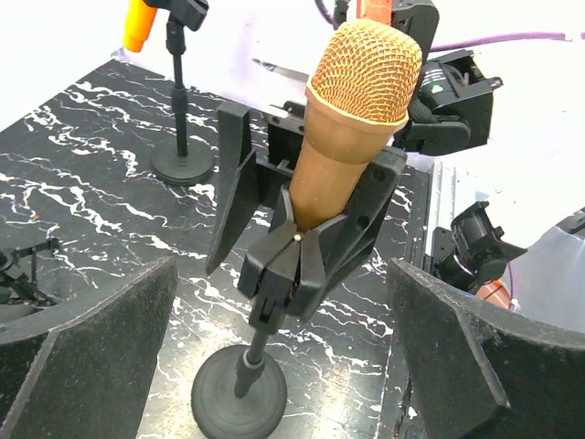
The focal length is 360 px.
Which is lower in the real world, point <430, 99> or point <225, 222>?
point <225, 222>

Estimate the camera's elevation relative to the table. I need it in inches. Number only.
17.8

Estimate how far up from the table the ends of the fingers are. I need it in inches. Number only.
12.8

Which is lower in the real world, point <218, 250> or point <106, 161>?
point <106, 161>

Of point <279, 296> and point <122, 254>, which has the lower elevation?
point <122, 254>

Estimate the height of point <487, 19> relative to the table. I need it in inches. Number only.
11.1

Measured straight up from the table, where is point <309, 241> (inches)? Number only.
11.9

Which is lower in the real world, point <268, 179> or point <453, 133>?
point <268, 179>

